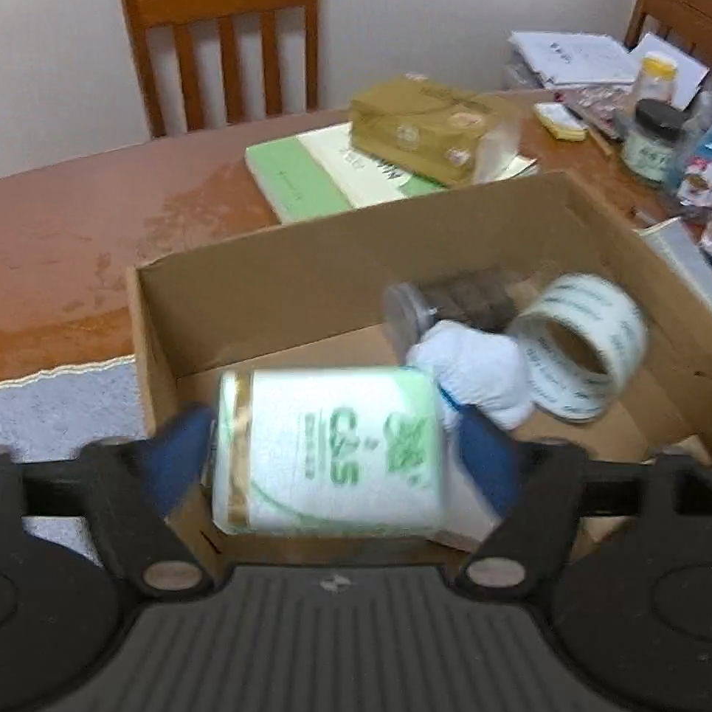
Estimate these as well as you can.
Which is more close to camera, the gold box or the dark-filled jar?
dark-filled jar
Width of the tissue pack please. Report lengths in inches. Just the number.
2.3
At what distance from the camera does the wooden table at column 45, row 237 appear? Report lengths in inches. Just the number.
18.2
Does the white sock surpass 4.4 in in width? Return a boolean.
false
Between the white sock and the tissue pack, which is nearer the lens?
tissue pack
